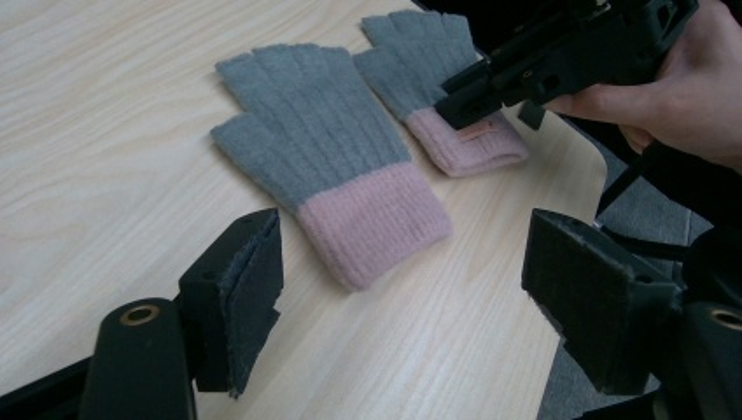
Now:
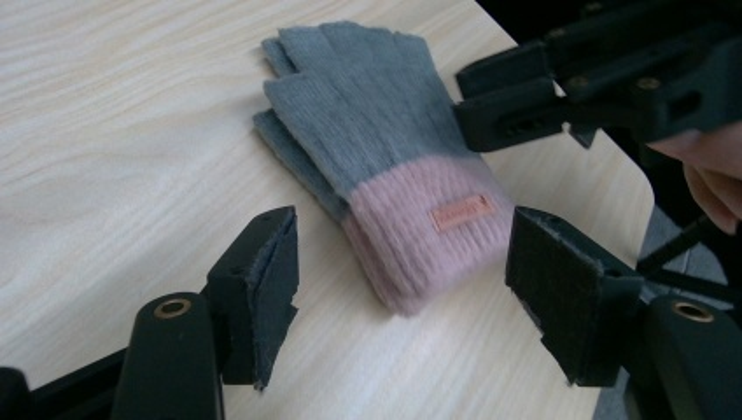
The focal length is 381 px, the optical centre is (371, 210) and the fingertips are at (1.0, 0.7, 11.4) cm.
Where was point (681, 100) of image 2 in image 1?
[546, 80]
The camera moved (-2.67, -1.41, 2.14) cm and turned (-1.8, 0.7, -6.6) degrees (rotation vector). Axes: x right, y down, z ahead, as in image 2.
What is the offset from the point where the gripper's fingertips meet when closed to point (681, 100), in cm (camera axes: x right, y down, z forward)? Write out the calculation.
Match in image 1: (546, 80)
Lens distortion: small
With the camera's turn undone = (546, 80) rotated by (1.8, -0.7, 6.6) degrees = (557, 88)
Parallax in x = 557 - 681 = -124 px
Pixels from centre = 557 - 371 = 186 px
Depth = (focal length * move right - pixels from centre * move ahead) / parallax = (381 * (-2.67) - 186 * 2.14) / (-124) = (-1017.27 - 398.04) / (-124) = -1415.31 / (-124) = 11.4 cm
Right of the camera ≈ 9.4 cm
Down from the camera ≈ -3.4 cm
From the fingertips = (right, down, depth) - fingertips = (9.4, -3.4, 11.4) - (1.0, 0.7, 11.4) = (8.4, -4.1, 0.0) cm
Would the fingertips close on that exact spot? no
